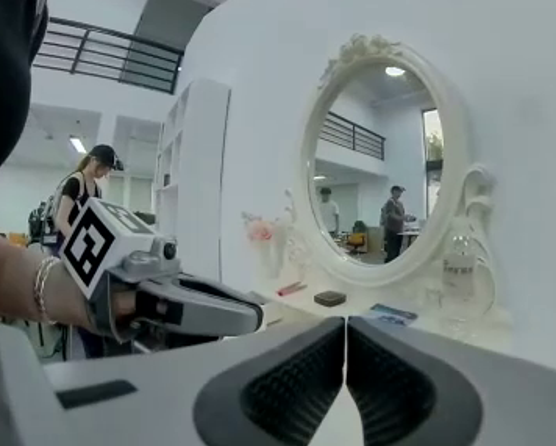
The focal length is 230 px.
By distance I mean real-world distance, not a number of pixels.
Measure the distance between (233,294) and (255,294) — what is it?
21.18 inches

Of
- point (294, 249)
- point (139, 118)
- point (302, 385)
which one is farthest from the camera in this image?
point (139, 118)

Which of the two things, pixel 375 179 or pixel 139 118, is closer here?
pixel 375 179

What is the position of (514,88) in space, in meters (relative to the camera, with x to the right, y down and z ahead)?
(0.465, -0.280, 0.273)

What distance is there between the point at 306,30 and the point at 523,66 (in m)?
0.879

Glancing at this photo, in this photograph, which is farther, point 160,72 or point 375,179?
point 160,72

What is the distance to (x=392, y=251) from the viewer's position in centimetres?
54.2

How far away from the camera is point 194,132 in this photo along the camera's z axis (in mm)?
1373

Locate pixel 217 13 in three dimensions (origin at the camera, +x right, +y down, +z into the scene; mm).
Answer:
(-865, -2342, 2218)

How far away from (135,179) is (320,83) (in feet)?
12.955

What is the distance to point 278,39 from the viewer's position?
3.358 feet

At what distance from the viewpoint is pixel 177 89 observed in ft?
11.028

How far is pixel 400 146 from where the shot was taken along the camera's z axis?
524 mm

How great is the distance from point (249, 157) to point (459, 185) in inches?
39.19

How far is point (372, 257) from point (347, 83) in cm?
54.5

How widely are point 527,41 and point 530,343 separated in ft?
2.162

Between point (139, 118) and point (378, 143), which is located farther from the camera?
point (139, 118)

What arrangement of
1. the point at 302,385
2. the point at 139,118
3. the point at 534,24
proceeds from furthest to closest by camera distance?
the point at 139,118 → the point at 534,24 → the point at 302,385

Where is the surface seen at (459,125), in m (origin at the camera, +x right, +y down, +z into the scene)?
(0.356, -0.197, 0.352)

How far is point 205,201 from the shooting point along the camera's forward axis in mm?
1437

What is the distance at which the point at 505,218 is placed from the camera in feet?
1.048

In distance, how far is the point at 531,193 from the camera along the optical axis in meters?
0.273

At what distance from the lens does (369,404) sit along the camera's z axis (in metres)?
0.079
